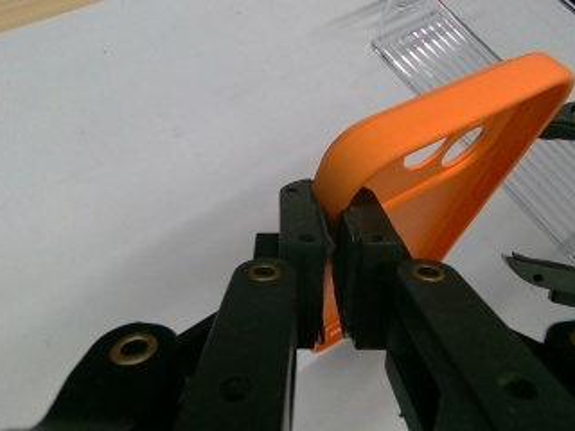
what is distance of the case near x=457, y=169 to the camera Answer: 12.3 cm
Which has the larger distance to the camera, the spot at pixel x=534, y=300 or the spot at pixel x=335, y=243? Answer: The spot at pixel x=534, y=300
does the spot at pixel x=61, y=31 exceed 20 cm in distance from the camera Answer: Yep
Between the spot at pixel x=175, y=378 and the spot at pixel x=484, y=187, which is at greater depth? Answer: The spot at pixel x=484, y=187
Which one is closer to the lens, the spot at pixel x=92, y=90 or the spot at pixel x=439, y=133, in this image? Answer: The spot at pixel x=439, y=133
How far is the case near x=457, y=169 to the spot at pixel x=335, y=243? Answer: 5.7 cm
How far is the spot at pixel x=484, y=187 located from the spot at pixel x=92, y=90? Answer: 27.3 cm
